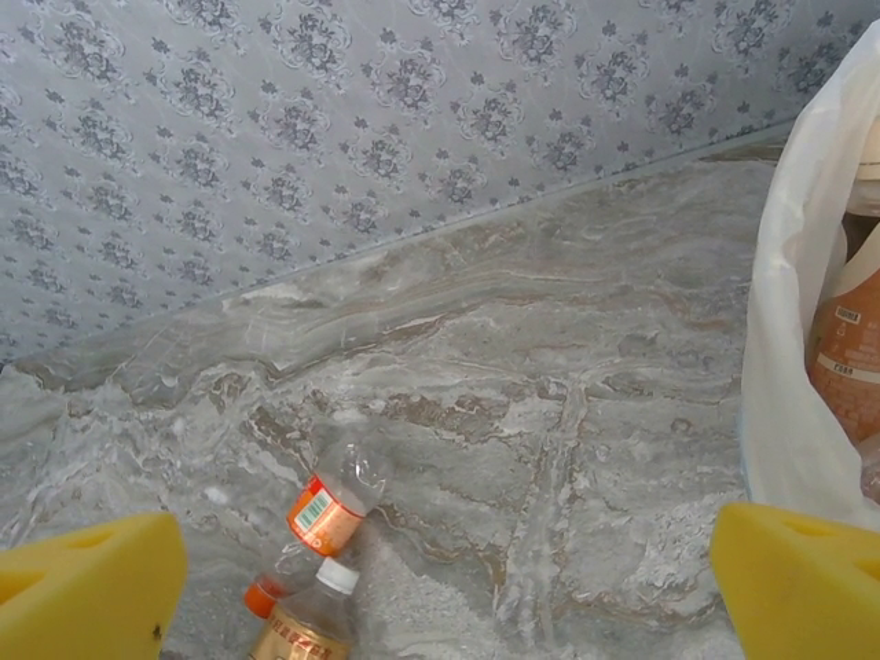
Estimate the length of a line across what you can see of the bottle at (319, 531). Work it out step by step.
Physical span ~ 13.3 cm
Opposite edges: (282, 597), (368, 446)
Apparent span = sqrt((368 - 282)**2 + (597 - 446)**2) = 174 px
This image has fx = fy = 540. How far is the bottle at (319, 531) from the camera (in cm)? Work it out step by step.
Depth = focal length * physical span / apparent span = 540 * 13.3 / 174 = 41.3 cm
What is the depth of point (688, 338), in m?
0.440
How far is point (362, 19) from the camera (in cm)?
42.8
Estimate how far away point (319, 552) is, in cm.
41.0
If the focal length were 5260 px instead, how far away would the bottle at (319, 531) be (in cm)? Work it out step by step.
Depth = focal length * physical span / apparent span = 5260 * 13.3 / 174 = 402.1 cm
